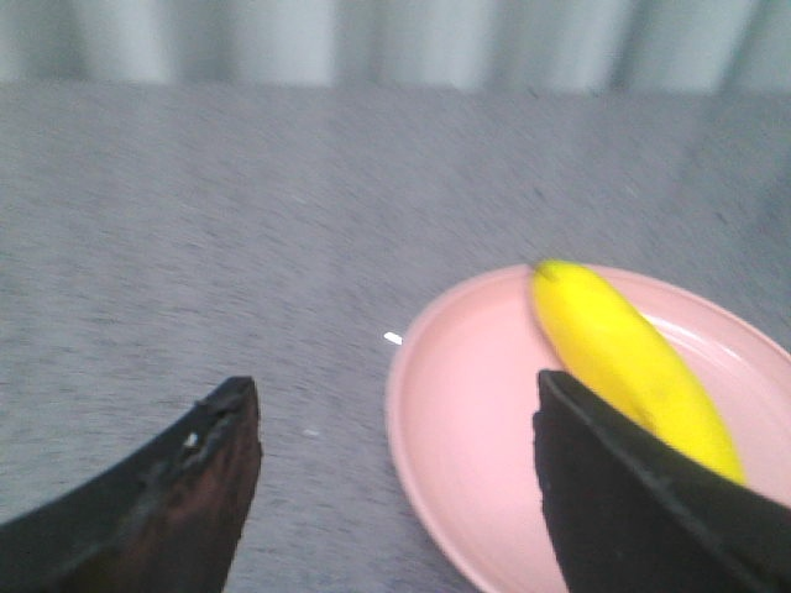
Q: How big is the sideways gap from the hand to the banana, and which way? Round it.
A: Right 10 centimeters.
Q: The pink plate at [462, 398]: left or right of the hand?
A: Right.
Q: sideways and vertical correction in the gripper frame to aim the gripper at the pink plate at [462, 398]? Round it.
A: Right 3 centimeters; down 9 centimeters.
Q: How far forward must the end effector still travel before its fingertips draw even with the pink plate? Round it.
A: 15 centimeters.
